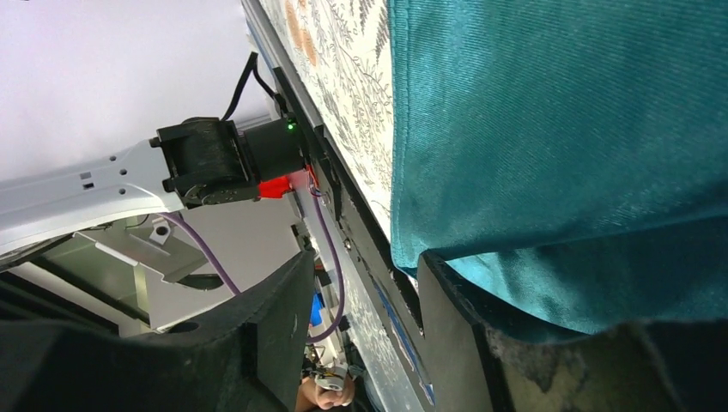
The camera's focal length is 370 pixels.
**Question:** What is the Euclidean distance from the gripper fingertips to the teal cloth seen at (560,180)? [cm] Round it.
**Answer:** ~8cm

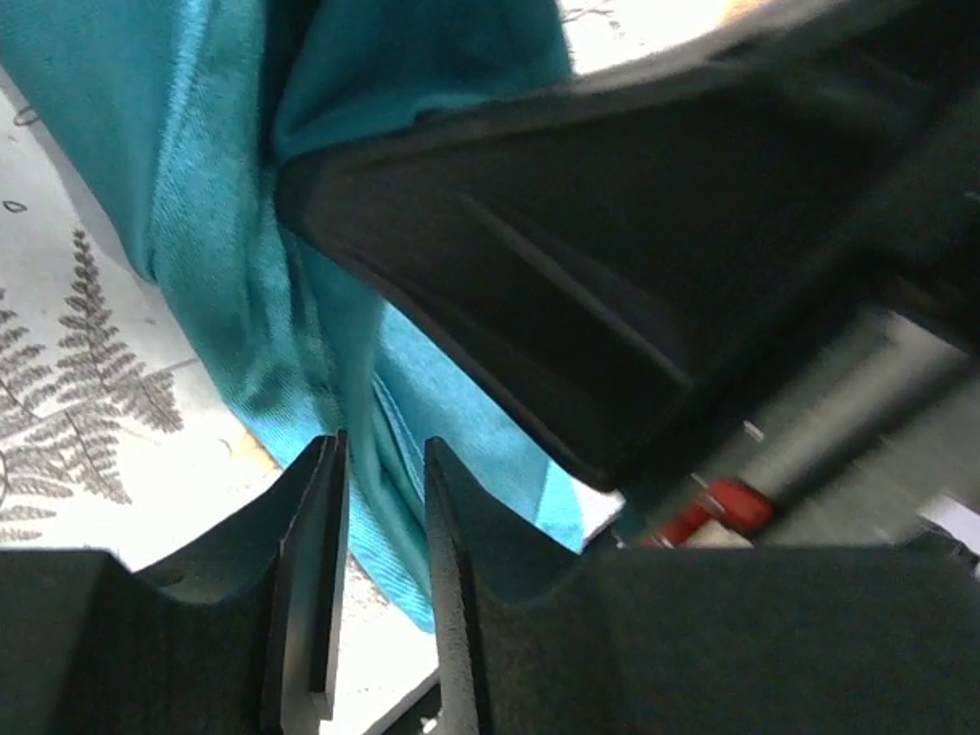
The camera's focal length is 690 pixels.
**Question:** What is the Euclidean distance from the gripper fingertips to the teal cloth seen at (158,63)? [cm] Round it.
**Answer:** ~8cm

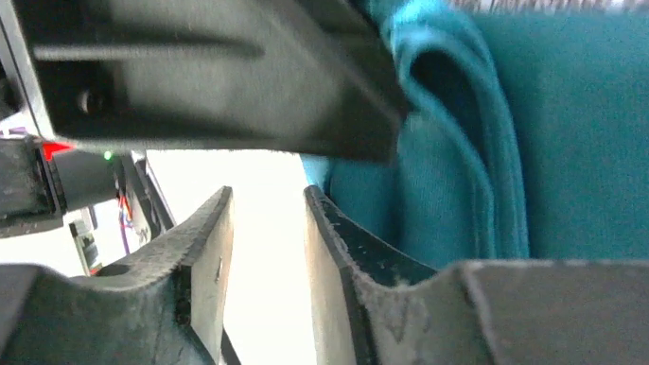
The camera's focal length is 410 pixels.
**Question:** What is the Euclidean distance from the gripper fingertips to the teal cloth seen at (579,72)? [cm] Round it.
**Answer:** ~10cm

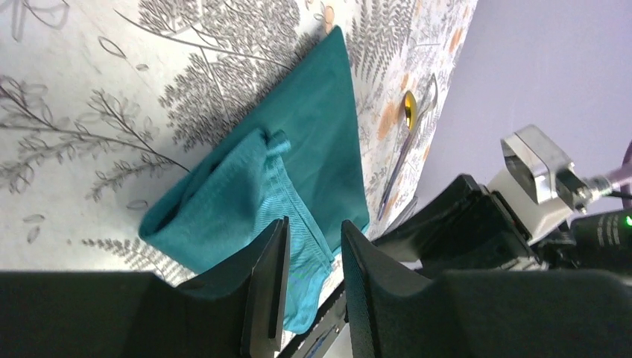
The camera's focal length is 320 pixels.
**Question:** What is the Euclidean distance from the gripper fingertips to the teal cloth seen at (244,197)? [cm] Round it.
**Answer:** ~4cm

